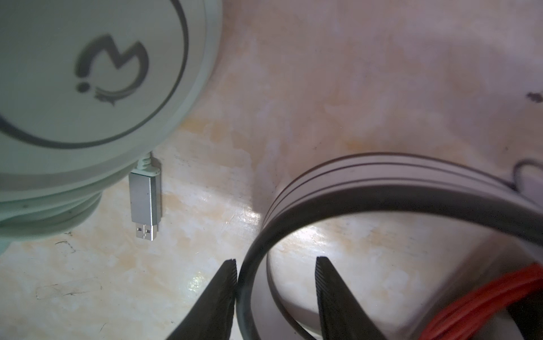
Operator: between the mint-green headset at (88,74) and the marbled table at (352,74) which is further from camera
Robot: the marbled table
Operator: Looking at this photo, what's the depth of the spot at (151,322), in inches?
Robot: around 6.3 in
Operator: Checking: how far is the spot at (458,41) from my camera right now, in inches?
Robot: around 3.5 in
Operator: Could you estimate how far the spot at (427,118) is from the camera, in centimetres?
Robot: around 9.8 cm
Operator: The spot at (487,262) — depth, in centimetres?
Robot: around 11.7 cm
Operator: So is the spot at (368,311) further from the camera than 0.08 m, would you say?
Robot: yes
